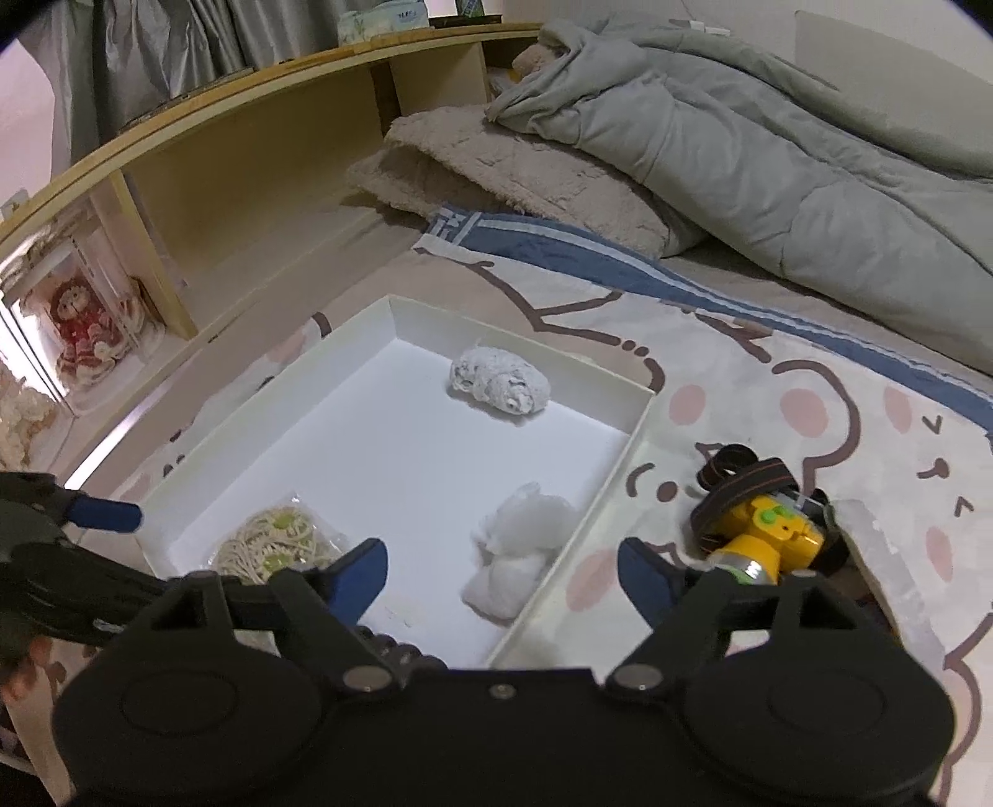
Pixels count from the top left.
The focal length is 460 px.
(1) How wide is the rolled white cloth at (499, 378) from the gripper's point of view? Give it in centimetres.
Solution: I'd put it at 4.5 centimetres.
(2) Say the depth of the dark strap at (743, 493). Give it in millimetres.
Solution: Approximately 253 millimetres.
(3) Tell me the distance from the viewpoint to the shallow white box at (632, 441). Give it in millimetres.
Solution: I'd estimate 296 millimetres.
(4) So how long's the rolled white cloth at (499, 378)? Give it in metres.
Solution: I make the rolled white cloth at (499, 378) about 0.083 metres.
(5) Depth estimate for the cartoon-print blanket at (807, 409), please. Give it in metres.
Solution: 0.325 metres, roughly.
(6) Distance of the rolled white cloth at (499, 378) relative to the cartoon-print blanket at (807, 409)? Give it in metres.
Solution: I'd say 0.255 metres.
